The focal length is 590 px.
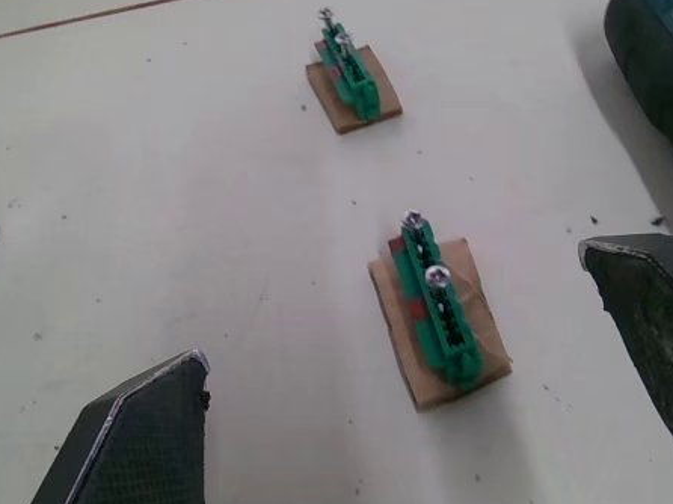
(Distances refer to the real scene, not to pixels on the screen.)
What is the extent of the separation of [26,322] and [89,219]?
0.04m

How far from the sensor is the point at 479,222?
181 mm

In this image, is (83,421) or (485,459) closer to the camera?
(83,421)

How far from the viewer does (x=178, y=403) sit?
0.300 feet

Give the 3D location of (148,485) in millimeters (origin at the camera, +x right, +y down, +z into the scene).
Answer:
(-25, 31, 76)

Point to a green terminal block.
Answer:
(435,310)

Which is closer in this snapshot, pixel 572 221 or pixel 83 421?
pixel 83 421

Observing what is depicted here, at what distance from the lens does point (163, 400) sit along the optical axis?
0.09 m

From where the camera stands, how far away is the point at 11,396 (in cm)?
15.2

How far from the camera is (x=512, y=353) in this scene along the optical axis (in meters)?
0.15

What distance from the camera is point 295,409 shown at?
0.15m

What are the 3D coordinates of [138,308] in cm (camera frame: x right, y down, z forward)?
(-5.5, 1.6, 16.5)

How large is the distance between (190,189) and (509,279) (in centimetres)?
10.1

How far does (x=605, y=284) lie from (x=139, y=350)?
0.381ft

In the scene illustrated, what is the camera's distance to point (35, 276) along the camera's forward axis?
0.584 feet

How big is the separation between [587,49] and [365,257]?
13.0 centimetres

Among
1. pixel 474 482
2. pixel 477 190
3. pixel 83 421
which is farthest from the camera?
pixel 477 190

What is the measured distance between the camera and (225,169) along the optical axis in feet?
0.64
